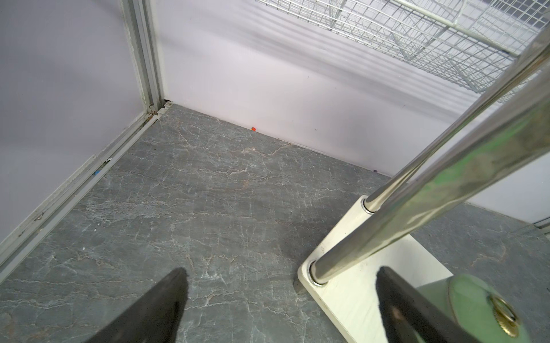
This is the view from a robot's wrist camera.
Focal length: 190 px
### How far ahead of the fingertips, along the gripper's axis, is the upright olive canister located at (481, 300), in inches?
2 in.

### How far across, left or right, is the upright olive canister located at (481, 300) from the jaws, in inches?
8 in right.

